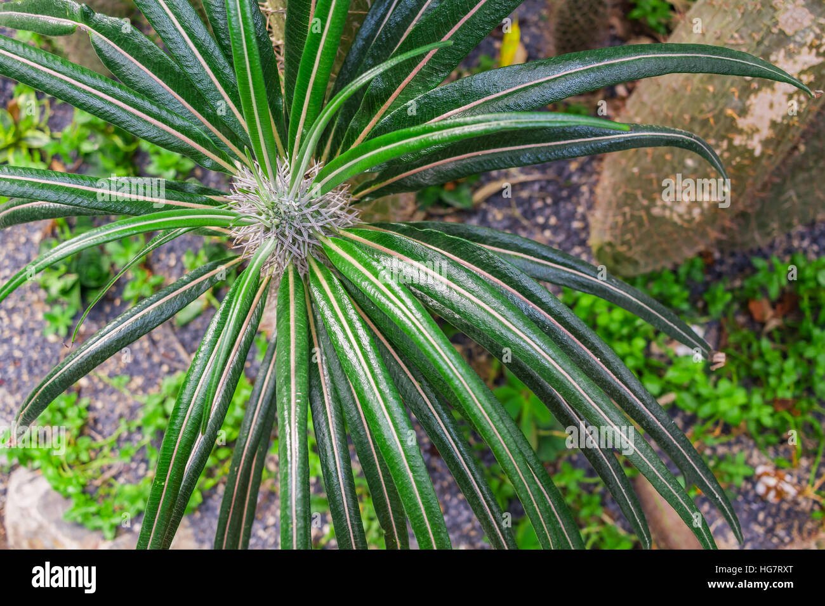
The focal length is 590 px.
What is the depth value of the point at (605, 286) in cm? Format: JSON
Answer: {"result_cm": 39.7}
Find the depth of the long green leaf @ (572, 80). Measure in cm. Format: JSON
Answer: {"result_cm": 32.3}
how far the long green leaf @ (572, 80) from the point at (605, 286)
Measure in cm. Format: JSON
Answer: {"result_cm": 14.0}
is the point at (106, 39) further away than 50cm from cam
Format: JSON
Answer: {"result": false}
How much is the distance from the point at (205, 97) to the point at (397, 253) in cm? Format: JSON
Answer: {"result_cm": 15.6}
